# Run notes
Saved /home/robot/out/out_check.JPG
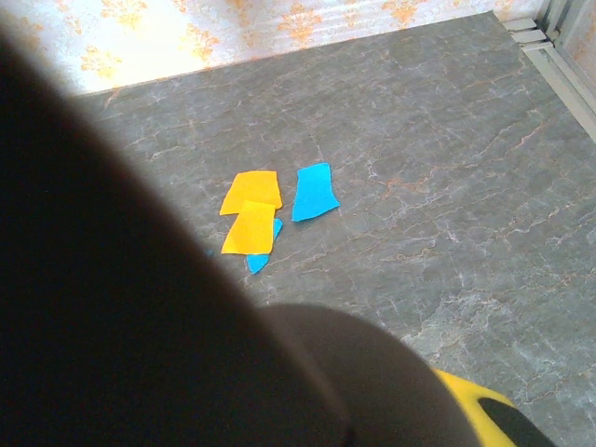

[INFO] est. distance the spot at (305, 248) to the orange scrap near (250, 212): 7 cm
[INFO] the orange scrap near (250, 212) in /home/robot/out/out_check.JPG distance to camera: 38 cm
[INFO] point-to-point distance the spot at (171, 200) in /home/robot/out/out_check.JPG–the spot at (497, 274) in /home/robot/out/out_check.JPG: 33 cm
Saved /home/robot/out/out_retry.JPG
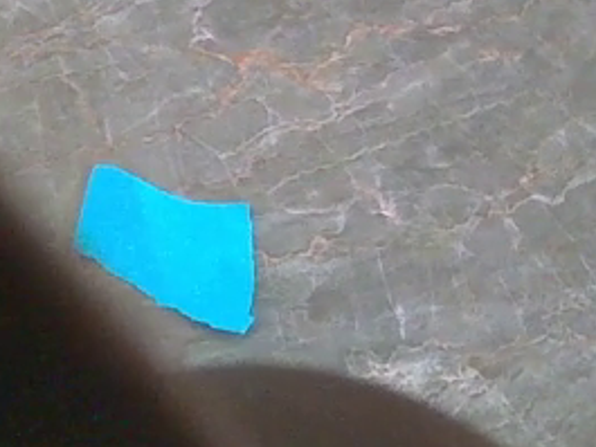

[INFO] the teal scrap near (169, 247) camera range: 31 cm
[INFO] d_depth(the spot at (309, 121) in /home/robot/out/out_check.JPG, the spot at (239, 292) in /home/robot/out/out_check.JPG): 10 cm
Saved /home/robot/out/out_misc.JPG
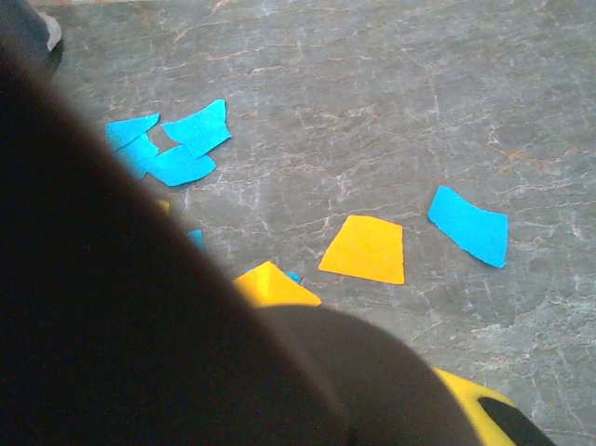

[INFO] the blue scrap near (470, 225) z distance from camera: 29 cm
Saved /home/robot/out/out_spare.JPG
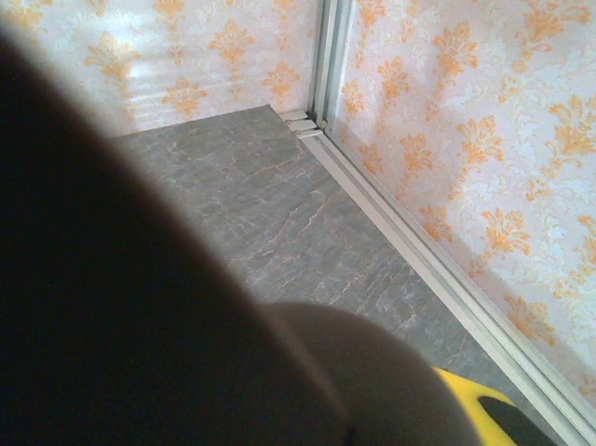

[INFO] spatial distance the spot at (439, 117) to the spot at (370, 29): 15 cm
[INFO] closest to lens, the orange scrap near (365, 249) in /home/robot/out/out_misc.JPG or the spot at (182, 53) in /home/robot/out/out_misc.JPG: the orange scrap near (365, 249) in /home/robot/out/out_misc.JPG
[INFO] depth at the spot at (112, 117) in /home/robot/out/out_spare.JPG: 46 cm
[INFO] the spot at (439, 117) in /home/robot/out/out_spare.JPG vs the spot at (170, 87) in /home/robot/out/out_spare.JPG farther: the spot at (170, 87) in /home/robot/out/out_spare.JPG
